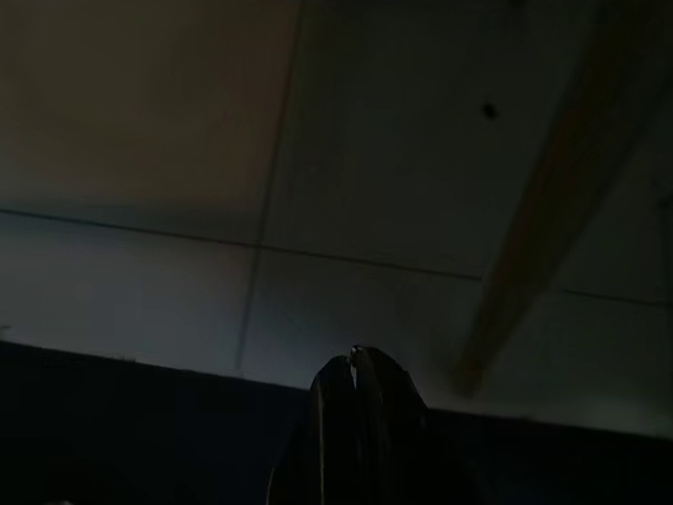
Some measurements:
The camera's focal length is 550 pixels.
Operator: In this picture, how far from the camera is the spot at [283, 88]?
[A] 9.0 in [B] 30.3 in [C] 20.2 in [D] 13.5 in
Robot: [B] 30.3 in
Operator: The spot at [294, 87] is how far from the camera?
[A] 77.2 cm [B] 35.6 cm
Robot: [A] 77.2 cm
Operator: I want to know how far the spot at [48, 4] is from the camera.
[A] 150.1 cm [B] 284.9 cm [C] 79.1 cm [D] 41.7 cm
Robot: [C] 79.1 cm
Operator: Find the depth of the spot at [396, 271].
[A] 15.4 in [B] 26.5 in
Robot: [B] 26.5 in
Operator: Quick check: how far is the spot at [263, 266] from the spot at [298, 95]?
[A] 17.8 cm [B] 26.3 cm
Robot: [B] 26.3 cm
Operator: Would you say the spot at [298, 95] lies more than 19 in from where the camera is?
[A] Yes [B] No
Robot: [A] Yes
